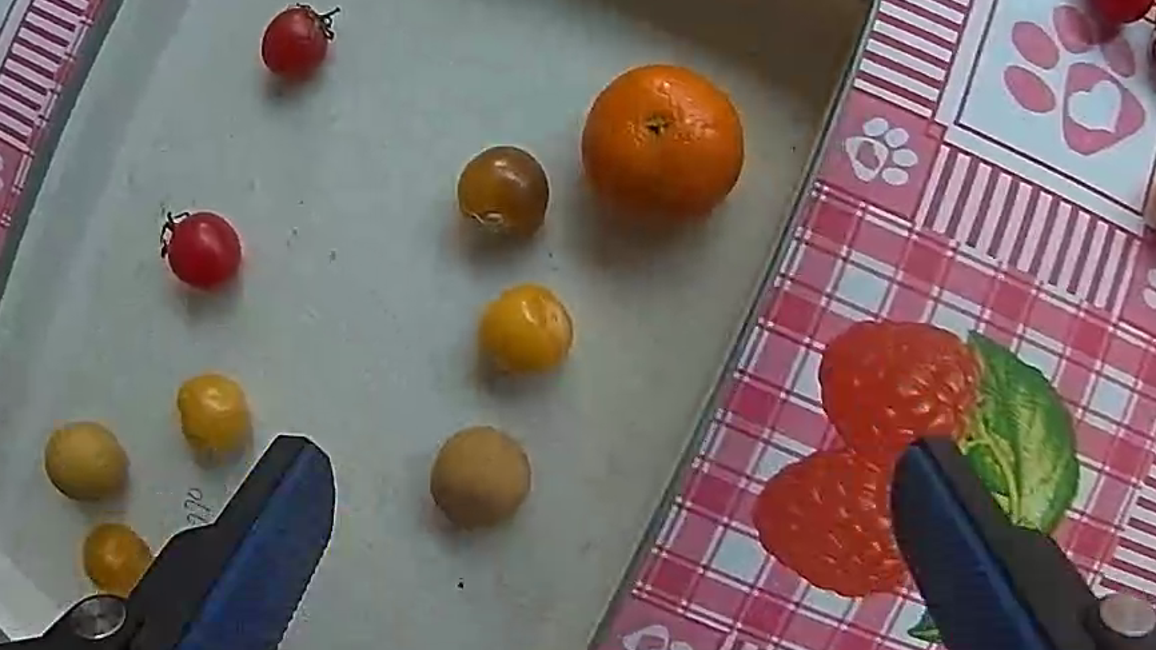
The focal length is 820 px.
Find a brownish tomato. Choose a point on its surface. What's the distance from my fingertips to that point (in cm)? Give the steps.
Where the fingertips would meet: at (617, 457), depth ≈ 12.9 cm
Brownish tomato: at (502, 187), depth ≈ 20.2 cm
Ahead = object depth - fingertip depth = 20.2 - 12.9 = 7.3 cm
Right of the fingertips ≈ -2.8 cm
Down from the fingertips ≈ -4.7 cm
Straight-line distance = √(ahead² + right² + down²) = √(7.3² + (-2.8)² + (-4.7)²) = 9.1 cm
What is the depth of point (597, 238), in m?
0.22
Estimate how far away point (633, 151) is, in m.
0.19
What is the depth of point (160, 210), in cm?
23.4
